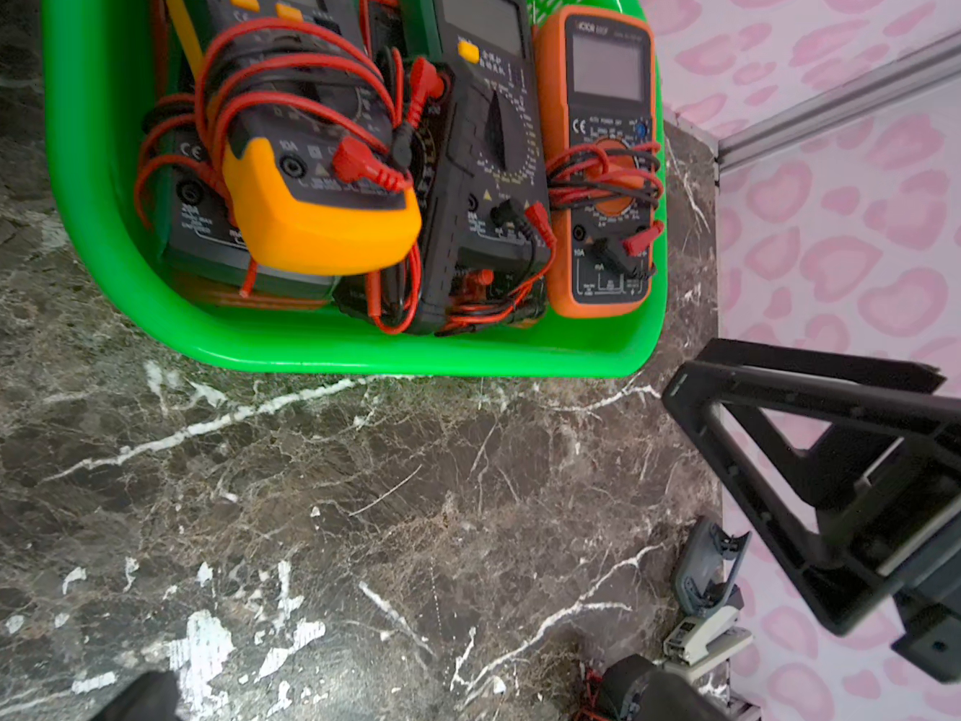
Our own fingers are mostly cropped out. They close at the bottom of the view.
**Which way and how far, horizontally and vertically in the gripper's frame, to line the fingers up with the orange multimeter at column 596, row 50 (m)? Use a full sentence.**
The sideways and vertical offset from the gripper's axis to the orange multimeter at column 596, row 50 is 0.116 metres right and 0.146 metres up.

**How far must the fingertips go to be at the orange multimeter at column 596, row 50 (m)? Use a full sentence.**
From the end effector fingertips to the orange multimeter at column 596, row 50 it is 0.356 metres.

